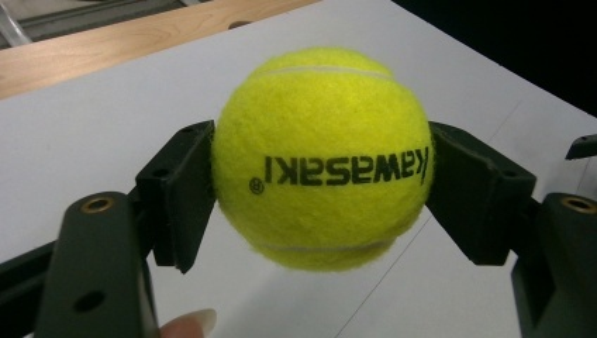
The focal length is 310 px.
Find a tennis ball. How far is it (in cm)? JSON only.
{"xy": [323, 155], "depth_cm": 6.2}
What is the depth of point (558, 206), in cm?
6.9
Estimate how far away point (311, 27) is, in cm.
40.1
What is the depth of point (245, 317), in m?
0.183
